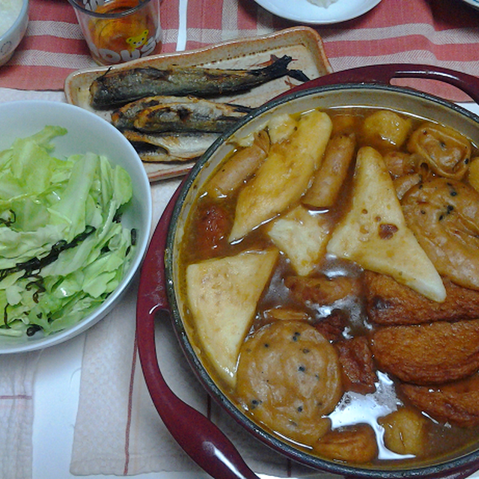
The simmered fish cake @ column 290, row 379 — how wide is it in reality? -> about 7.5 centimetres
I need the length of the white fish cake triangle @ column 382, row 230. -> about 10.5 centimetres
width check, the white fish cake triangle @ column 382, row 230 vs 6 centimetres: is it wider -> no
